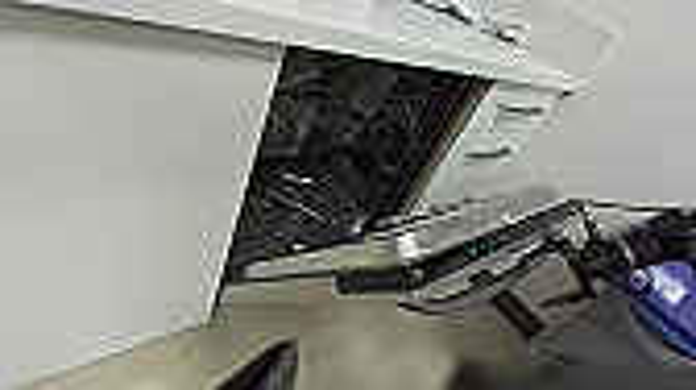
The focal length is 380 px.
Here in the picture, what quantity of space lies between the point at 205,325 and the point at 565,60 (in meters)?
1.44

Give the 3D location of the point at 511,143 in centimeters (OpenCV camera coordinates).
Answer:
(58.0, -18.5, 132.9)

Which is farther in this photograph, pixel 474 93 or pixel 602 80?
pixel 602 80

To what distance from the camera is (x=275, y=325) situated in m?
1.22

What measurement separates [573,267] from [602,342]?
0.32 m

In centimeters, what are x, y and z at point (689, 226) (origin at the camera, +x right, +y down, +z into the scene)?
(56.6, 5.1, 62.1)

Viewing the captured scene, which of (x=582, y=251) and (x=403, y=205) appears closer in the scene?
(x=582, y=251)

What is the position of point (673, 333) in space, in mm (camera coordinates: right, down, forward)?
(648, 276, 746)

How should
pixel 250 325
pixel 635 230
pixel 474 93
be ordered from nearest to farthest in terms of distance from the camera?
pixel 635 230, pixel 474 93, pixel 250 325

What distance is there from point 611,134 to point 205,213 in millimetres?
1277

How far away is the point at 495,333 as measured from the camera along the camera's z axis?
155.8cm

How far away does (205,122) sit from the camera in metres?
0.63

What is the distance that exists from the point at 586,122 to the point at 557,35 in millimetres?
315

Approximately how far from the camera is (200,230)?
0.72 m

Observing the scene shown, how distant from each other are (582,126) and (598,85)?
0.474 ft

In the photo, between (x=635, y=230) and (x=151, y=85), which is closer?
(x=151, y=85)

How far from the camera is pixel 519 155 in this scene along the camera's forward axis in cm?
147.9

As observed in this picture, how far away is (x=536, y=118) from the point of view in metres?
1.29

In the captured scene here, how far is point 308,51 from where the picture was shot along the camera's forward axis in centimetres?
63.9

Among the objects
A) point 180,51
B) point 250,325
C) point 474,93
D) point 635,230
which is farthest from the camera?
point 250,325

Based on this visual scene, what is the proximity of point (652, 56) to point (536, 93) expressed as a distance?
0.36m

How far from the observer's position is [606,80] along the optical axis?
3.999 feet

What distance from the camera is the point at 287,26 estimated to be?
0.53 m
